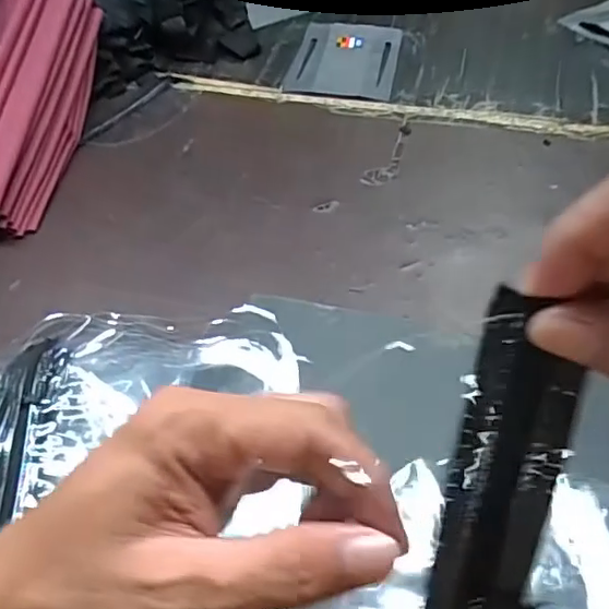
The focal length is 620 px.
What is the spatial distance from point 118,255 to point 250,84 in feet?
1.49

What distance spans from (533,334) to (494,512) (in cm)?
5.4

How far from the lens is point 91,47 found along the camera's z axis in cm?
93.9

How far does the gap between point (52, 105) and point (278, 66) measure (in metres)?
0.41

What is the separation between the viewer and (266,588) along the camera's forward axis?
0.545 feet

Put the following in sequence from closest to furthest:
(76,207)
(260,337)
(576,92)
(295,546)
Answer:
(295,546) < (260,337) < (76,207) < (576,92)

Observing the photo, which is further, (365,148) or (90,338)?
(365,148)

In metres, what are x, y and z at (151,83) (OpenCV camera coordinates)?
(-0.257, -0.371, 1.032)

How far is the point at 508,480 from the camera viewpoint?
177mm

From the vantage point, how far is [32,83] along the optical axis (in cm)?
84.2

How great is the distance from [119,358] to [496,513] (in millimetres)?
491

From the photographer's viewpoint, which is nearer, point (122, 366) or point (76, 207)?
point (122, 366)

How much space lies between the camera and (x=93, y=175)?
84.6 cm

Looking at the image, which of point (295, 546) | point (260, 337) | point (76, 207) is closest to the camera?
point (295, 546)

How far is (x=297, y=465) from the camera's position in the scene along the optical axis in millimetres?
182

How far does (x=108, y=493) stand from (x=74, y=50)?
890mm

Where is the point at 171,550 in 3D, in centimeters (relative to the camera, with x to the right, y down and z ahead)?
(-3.5, 6.6, 16.5)

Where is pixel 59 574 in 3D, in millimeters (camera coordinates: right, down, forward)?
(-66, 73, 166)

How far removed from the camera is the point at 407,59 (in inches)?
42.98

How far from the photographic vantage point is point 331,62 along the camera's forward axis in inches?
42.65

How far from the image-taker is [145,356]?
2.026 feet

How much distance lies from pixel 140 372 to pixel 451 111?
24.44 inches

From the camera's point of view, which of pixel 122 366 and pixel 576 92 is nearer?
pixel 122 366
